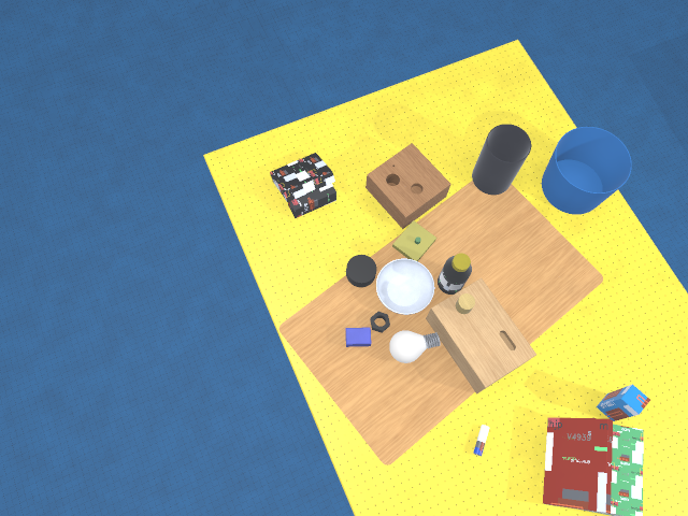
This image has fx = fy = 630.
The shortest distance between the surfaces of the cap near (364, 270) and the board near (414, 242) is 5.3 cm.
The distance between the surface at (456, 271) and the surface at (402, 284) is 12.2 cm.
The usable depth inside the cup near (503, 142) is 12.2 cm.
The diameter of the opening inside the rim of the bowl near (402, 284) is 10.3 cm.
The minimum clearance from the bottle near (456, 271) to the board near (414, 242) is 4.7 cm.
